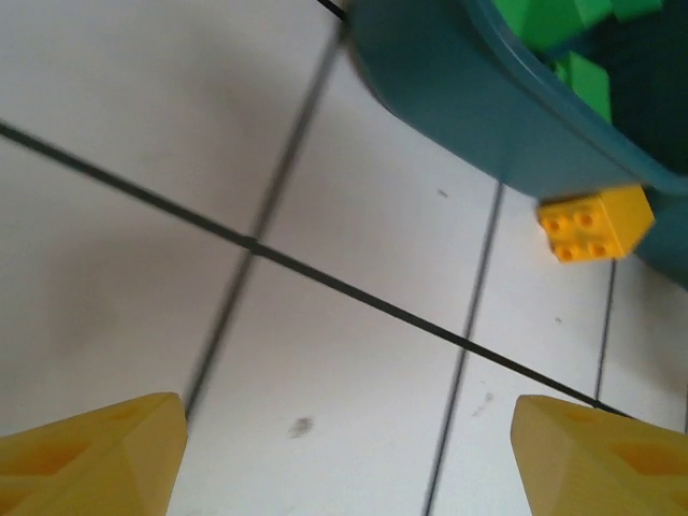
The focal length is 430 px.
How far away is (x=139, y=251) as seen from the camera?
0.396 feet

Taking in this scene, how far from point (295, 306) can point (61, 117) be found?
0.086 meters

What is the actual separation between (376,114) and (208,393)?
0.391 ft

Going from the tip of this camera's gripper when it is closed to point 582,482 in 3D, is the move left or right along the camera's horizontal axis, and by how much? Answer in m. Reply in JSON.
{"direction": "right", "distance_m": 0.038}

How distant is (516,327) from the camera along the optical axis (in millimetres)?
196

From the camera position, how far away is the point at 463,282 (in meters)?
0.182

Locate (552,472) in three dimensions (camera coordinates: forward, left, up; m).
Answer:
(0.077, -0.039, -0.039)

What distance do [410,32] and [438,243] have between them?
0.080 m

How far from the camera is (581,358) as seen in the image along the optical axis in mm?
219

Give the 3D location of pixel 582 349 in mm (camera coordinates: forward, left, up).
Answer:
(220, -125, -47)

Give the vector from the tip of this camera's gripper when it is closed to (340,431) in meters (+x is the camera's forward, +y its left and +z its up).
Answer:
(0.052, 0.002, -0.025)

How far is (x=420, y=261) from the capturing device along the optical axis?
0.172 metres

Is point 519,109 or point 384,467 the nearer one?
point 519,109

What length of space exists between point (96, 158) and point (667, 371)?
0.321 m

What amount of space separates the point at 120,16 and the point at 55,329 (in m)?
0.092

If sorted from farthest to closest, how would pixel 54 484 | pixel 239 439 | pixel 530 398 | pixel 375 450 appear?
pixel 375 450
pixel 239 439
pixel 530 398
pixel 54 484

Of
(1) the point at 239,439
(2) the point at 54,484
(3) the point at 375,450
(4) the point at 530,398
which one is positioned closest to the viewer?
(2) the point at 54,484

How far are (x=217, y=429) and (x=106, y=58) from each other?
4.45 inches

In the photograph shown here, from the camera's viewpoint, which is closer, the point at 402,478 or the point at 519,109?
the point at 519,109

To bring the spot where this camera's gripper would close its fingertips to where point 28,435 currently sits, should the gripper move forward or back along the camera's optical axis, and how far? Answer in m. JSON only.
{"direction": "back", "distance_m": 0.023}

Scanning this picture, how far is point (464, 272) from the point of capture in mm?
183

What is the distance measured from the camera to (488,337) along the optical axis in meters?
0.186

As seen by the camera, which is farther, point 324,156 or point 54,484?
point 324,156

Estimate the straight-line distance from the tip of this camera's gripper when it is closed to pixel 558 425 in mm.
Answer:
42

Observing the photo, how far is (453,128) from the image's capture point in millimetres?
159

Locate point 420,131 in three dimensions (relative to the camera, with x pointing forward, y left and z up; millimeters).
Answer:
(173, -32, 52)

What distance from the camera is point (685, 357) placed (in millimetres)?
275
